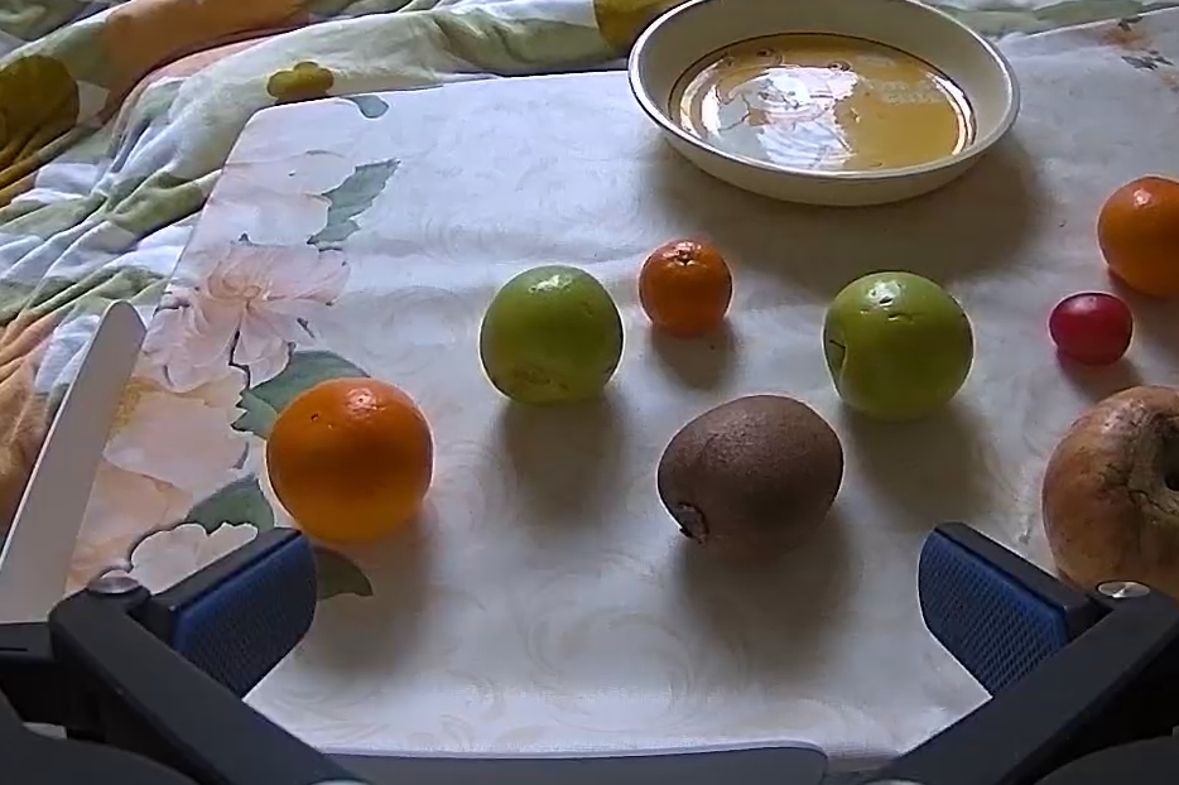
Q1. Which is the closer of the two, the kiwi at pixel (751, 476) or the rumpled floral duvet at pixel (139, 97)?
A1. The kiwi is closer to the camera.

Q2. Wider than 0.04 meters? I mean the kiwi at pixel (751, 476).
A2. Yes

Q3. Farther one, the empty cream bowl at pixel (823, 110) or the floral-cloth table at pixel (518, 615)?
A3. It would be the empty cream bowl.

